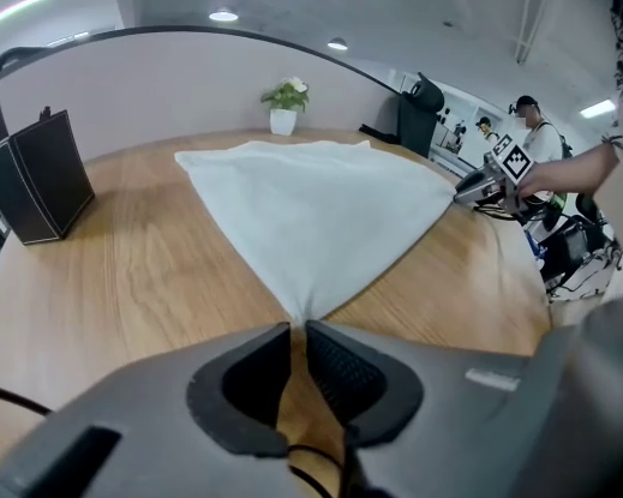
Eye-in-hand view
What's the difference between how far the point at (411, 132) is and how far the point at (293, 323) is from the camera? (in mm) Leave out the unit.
694

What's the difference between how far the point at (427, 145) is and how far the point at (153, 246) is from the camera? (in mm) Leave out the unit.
862

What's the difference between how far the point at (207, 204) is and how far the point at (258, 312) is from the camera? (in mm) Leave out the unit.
57

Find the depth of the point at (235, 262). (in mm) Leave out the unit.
139

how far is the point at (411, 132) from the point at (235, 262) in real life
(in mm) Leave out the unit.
1120

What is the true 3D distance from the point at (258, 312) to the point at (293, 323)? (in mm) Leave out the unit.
27

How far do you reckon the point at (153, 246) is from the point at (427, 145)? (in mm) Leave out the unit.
1423

